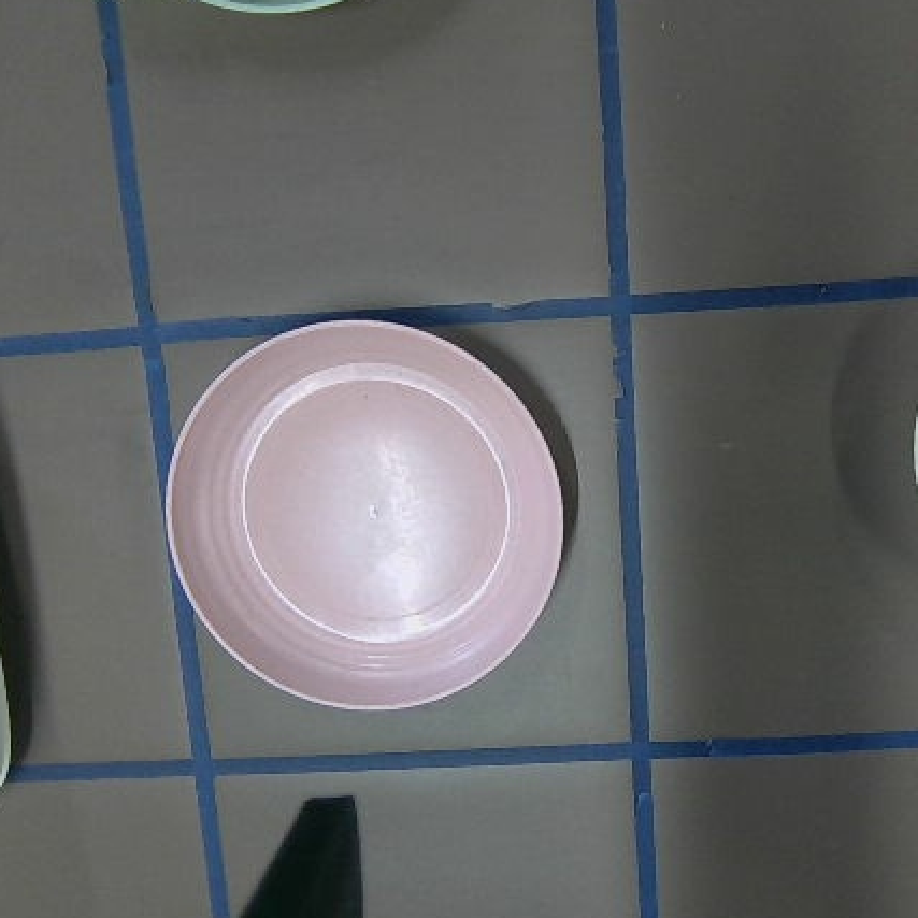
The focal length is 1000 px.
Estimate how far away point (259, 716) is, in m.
0.552
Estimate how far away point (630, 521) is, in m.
0.525
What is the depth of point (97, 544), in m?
0.537
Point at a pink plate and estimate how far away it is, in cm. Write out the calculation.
Pixel: (366, 521)
Edges: (166, 514), (562, 514)
Size in pixels = 562 - 166 = 396 px
Real size ≈ 20.2 cm
Depth = focal length × real size / size in pixels = 1000 × 20.2 / 396 = 51.0 cm
